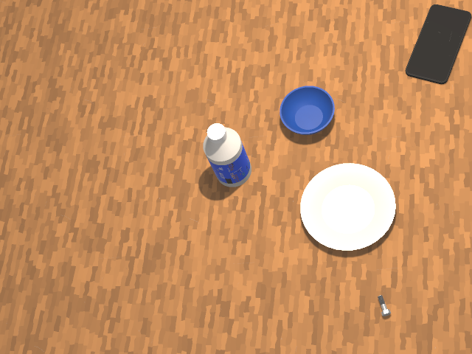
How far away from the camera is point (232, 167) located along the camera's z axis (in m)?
1.41

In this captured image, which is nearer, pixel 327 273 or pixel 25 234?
pixel 327 273

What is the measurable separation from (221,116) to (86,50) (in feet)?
1.07

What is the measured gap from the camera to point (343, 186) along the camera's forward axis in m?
1.43

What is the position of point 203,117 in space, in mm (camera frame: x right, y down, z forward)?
(-60, -108, 1550)

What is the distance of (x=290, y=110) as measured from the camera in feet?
4.95

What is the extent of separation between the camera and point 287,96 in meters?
1.50

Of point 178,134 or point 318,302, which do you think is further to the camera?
point 178,134

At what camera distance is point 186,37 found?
64.33 inches

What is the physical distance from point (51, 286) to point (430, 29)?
2.661ft

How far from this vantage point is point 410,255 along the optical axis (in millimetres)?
1365

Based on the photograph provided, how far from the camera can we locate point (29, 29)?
171.8 centimetres

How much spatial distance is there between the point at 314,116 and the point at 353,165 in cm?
12.7

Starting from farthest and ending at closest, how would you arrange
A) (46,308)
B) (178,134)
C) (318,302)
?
(178,134) → (46,308) → (318,302)

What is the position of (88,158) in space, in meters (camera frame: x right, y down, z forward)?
(-0.270, -0.033, 1.560)

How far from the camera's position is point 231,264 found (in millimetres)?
1417

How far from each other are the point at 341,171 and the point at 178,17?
1.562 ft
